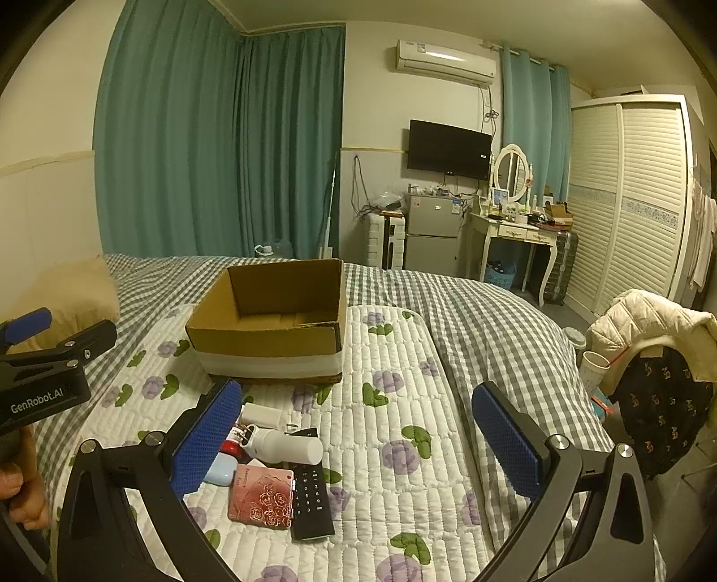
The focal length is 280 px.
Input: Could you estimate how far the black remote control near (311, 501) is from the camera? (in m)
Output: about 0.23 meters
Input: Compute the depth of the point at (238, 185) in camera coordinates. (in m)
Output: about 2.17 meters
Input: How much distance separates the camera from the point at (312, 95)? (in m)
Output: about 1.91 meters
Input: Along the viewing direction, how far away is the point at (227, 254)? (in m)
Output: about 2.13 meters
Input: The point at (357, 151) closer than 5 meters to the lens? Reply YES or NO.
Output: YES
